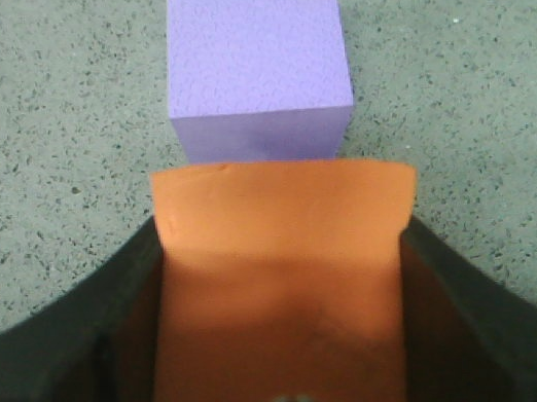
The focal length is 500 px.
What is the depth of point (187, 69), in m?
0.167
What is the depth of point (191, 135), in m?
0.175
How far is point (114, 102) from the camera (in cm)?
22.8
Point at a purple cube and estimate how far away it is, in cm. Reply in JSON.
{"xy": [261, 87], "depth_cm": 16.4}
